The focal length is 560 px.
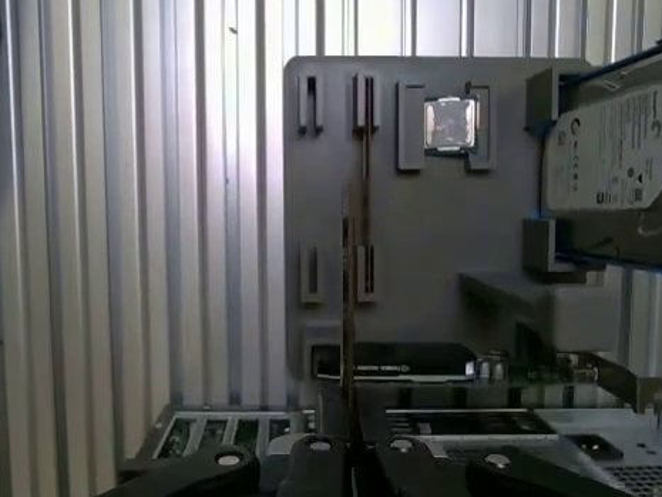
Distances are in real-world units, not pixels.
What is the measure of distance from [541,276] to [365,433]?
290 mm

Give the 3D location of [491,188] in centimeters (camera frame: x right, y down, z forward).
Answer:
(10.7, -4.0, 38.0)

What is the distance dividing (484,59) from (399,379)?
8.50 inches

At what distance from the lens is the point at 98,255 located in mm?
370

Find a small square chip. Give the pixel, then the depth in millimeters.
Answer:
(449, 126), 367 millimeters

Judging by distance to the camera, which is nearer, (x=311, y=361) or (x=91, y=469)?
(x=311, y=361)

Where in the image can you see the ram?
(349, 292)

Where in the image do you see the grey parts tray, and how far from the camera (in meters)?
(420, 222), 0.377 meters

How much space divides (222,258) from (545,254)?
20.7cm

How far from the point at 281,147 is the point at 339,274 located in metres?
0.09

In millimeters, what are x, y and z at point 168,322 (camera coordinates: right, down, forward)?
(-110, 50, 377)

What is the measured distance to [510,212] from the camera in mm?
382

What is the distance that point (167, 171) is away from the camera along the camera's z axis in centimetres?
37.0

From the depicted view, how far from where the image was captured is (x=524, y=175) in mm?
381

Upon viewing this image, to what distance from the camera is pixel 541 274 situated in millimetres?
385

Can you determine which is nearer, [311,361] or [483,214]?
[311,361]

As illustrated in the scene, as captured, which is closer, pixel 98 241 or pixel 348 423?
pixel 348 423

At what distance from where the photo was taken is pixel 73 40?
0.36m

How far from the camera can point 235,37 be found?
0.37 meters

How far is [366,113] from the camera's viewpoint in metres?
0.35
